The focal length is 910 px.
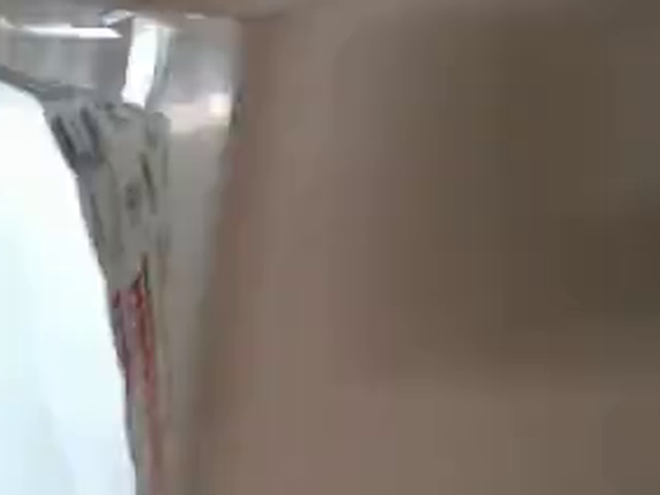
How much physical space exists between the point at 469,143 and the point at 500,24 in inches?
1.75

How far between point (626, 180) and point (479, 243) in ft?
0.187

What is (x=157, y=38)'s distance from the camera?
0.374 metres

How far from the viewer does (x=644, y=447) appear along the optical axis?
1.184ft

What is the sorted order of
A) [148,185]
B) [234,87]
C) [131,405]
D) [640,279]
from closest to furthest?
[131,405] → [148,185] → [640,279] → [234,87]

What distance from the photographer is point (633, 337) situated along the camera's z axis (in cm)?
35.4

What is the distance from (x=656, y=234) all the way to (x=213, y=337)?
0.599ft

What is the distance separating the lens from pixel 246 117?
373 millimetres

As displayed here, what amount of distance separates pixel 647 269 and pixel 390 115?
0.110 metres

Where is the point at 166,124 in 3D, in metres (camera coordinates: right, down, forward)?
(-0.070, -0.052, 0.382)

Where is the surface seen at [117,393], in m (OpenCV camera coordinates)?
(-0.045, 0.031, 0.187)

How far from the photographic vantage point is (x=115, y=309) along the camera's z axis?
0.379 feet

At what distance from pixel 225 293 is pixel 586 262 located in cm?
14.7

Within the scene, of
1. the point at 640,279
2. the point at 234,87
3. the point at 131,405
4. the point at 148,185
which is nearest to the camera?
the point at 131,405

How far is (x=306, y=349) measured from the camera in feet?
1.271

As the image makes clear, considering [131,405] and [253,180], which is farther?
[253,180]

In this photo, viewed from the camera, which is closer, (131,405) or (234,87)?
(131,405)

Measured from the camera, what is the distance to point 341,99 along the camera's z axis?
14.25 inches

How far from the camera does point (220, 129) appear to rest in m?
0.377

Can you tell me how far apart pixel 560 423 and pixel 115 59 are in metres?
0.235

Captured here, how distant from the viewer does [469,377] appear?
37.3cm

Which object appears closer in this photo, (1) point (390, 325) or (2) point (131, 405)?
(2) point (131, 405)

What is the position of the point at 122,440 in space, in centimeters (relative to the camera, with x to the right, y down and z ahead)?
(-4.4, 4.0, 18.5)
